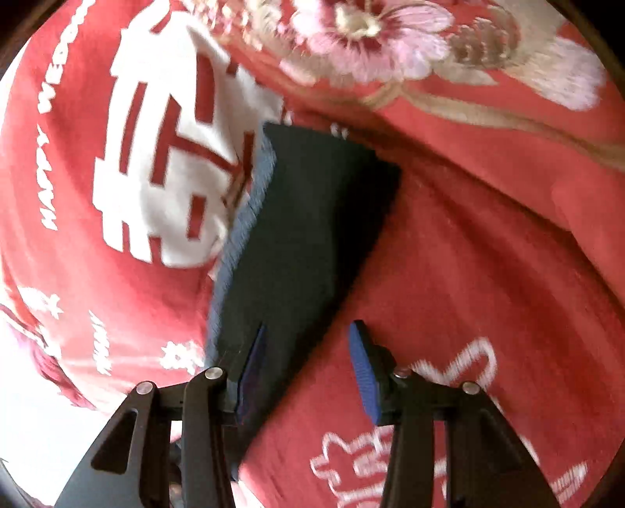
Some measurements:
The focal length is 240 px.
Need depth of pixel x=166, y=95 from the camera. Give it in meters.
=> That's 0.172m.
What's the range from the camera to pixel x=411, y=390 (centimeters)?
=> Close to 6.7cm.
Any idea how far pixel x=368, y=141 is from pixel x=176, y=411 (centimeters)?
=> About 15.7cm, straight-line.
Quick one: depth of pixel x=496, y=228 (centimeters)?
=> The camera is 6.8cm from pixel x=496, y=228.
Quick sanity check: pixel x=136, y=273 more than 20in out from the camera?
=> nope
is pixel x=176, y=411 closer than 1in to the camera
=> nope
